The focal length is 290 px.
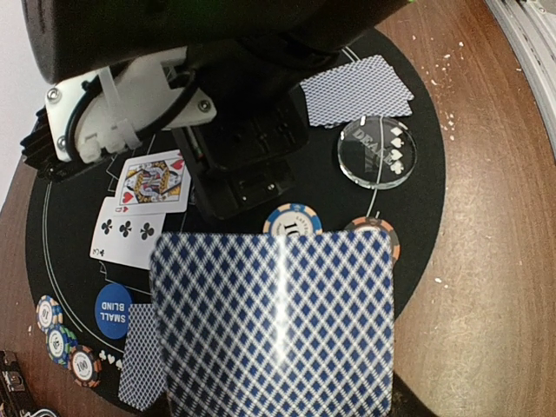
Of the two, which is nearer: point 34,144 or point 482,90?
point 34,144

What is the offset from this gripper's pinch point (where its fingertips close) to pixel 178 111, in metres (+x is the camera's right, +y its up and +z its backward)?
(-0.047, 0.098, -0.021)

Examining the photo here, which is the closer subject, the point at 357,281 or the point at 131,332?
the point at 357,281

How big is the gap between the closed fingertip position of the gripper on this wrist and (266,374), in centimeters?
3.7

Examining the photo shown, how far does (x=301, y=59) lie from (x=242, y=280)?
0.083 metres

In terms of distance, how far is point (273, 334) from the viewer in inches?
2.44

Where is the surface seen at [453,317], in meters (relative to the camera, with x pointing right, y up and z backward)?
(0.112, -0.067, -0.166)

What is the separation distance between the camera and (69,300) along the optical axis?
22.8 centimetres

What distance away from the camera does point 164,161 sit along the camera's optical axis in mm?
251

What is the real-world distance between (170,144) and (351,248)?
0.238 m

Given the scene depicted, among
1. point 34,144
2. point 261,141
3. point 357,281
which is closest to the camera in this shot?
point 357,281

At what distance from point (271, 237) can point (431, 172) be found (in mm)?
177

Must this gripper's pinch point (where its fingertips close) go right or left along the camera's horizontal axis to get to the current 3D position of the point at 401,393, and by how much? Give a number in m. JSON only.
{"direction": "right", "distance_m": 0.030}

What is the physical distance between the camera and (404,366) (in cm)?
16.3

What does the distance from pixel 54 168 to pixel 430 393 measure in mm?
245

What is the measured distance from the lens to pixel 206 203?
0.147 meters

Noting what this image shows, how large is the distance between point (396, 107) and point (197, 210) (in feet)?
0.600

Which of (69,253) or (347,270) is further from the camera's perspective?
(69,253)

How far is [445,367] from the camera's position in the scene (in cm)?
15.6

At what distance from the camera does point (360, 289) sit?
0.067 m

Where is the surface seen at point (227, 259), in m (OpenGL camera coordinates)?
(-0.013, -0.009, -0.062)

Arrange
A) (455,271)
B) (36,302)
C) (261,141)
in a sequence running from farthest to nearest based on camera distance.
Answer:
(36,302) → (455,271) → (261,141)

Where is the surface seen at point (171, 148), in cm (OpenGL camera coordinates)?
(-10.7, 6.4, -25.4)

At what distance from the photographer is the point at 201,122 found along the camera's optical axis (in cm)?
12.4

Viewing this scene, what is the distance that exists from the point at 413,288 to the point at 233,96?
15.7cm

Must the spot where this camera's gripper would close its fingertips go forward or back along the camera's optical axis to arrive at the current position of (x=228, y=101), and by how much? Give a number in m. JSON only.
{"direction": "forward", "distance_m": 0.032}

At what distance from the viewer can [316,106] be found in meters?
0.232
